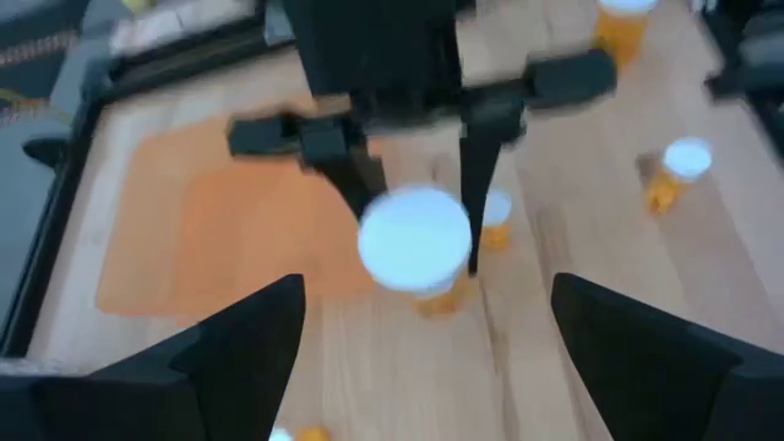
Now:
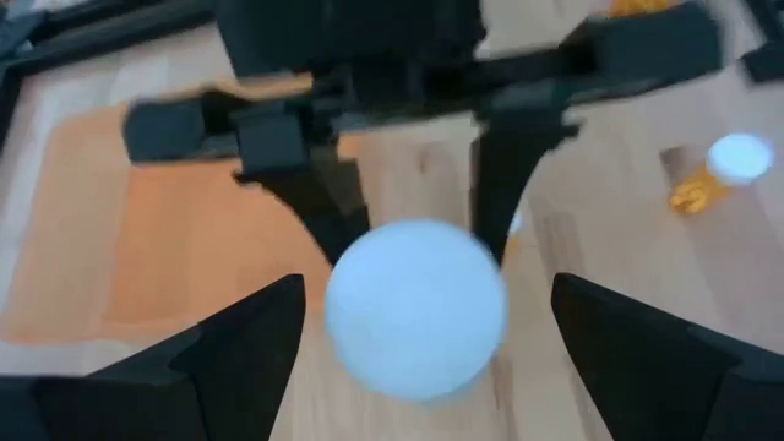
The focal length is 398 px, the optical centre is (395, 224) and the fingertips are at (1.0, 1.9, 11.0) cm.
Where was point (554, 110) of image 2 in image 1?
[513, 118]
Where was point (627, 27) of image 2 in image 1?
[554, 65]
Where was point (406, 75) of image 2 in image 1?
[410, 98]
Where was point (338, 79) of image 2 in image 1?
[366, 99]
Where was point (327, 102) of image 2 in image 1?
[359, 114]
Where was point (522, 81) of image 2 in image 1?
[491, 100]
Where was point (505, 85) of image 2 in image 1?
[480, 103]
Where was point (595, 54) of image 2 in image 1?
[534, 83]
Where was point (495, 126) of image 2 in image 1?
[467, 130]
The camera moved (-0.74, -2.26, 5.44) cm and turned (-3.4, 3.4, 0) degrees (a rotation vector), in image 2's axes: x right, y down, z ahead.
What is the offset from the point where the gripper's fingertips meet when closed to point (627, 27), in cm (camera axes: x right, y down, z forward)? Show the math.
In image 1: (554, 65)
Lens distortion: small
Corrected for the turn = (554, 65) rotated by (3.4, -3.4, 0) degrees = (531, 41)
Shift in x = 531 - 627 = -96 px
Pixels from centre = 531 - 395 = 136 px
Depth = (focal length * move right - pixels from centre * move ahead) / shift = (398 * (-0.74) - 136 * 5.44) / (-96) = (-294.52 - 739.84) / (-96) = -1034.36 / (-96) = 10.8 cm
Right of the camera = (x - centre x) * depth / focal length = (627 - 395) * 10.8 / 398 = 6.3 cm
Down from the camera = (y - centre y) * depth / focal length = (27 - 224) * 10.8 / 398 = -5.3 cm
From the fingertips = (right, down, depth) - fingertips = (6.3, -5.3, 10.8) - (1.0, 1.9, 11.0) = (5.3, -7.2, -0.2) cm
Between the fingers? no
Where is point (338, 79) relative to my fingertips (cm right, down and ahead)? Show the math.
In image 1: (366, 99)
Lens distortion: small
Corrected for the turn = (366, 99) rotated by (3.4, -3.4, 0) degrees = (341, 72)
Shift in y = 72 - 79 = -7 px, too small to triangulate
Estimated depth: about 11.7 cm
Right of the camera = (x - centre x) * depth / focal length = (338 - 395) * 11.7 / 398 = -1.7 cm
Down from the camera = (y - centre y) * depth / focal length = (79 - 224) * 11.7 / 398 = -4.3 cm
From the fingertips = (right, down, depth) - fingertips = (-1.7, -4.3, 11.7) - (1.0, 1.9, 11.0) = (-2.7, -6.2, 0.7) cm
Between the fingers? no
